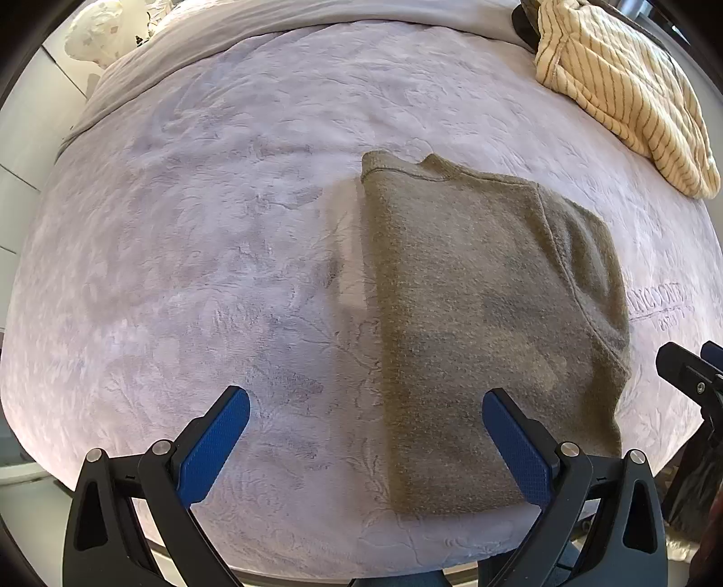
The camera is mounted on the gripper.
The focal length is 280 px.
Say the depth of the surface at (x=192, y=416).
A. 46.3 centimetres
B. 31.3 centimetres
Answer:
B
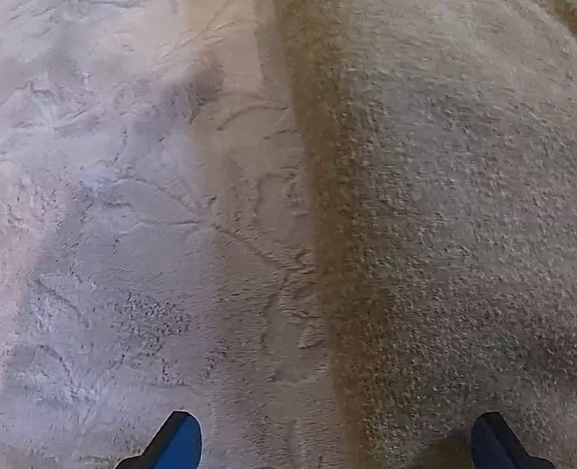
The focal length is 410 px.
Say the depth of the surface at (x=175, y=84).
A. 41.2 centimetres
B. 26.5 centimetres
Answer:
B
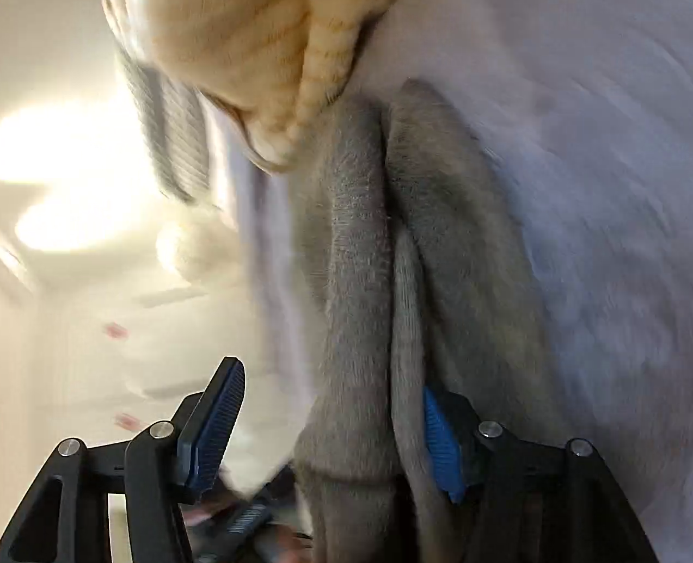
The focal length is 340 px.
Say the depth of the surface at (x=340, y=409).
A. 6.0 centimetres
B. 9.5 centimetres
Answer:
B
